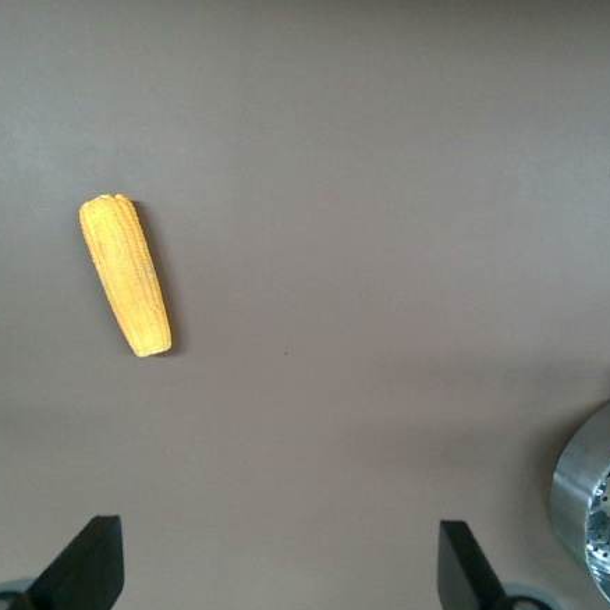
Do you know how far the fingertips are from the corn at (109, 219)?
Distance from the fingertips to the corn: 40.7 centimeters.

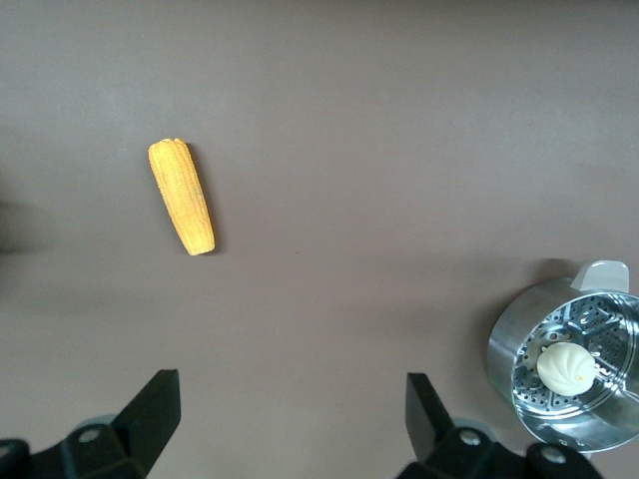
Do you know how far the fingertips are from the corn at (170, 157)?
Distance from the fingertips to the corn: 40.5 centimeters.

